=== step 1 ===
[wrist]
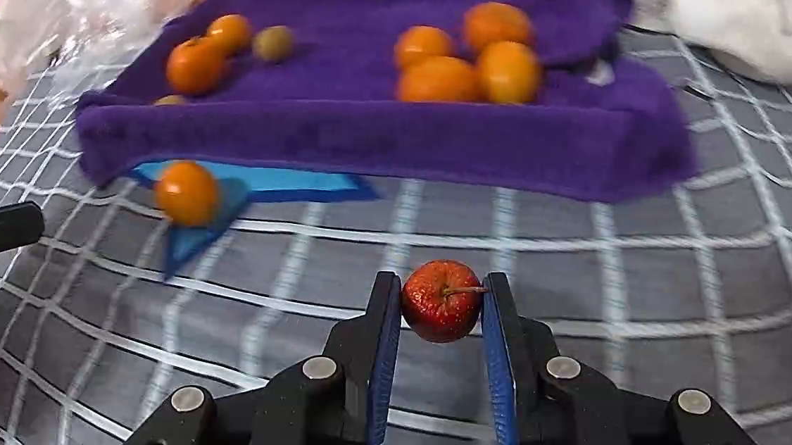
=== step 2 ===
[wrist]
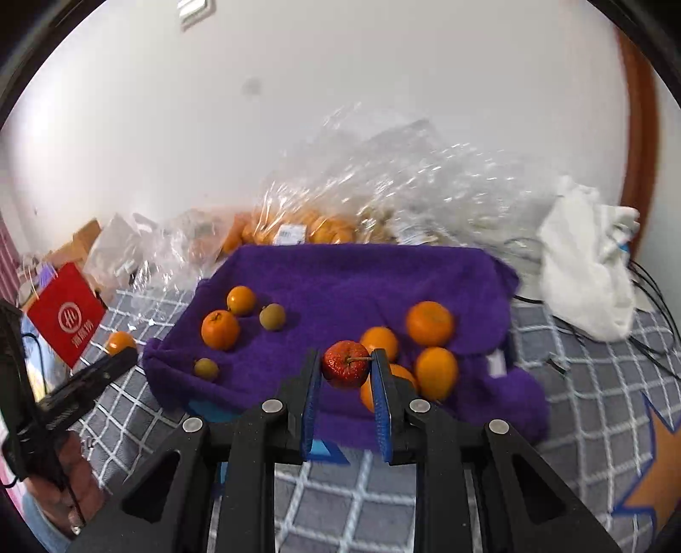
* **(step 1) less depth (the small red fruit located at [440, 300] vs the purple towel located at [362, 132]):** The small red fruit.
